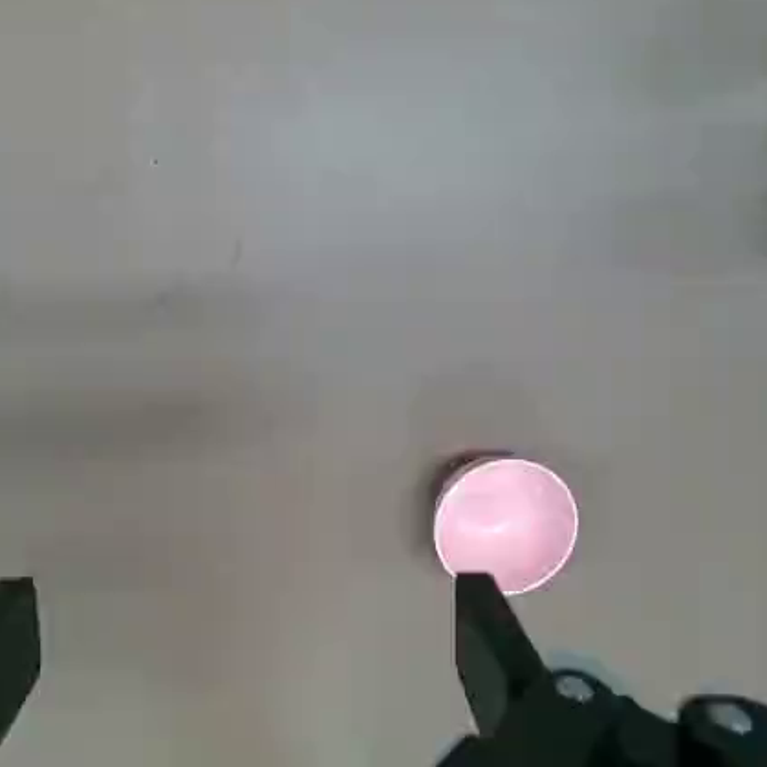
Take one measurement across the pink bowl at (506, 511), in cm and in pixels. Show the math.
Real size ≈ 11.6 cm
Edge pixels: (440, 499), (572, 547)
Size in pixels = √((572 − 440)² + (547 − 499)²) = 140 px
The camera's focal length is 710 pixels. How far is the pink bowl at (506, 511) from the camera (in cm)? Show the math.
Depth = focal length × real size ÷ size in pixels = 710 × 11.6 ÷ 140 = 58.8 cm
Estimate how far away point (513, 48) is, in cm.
56.0
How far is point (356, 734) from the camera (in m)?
0.649
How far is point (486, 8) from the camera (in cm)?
55.5
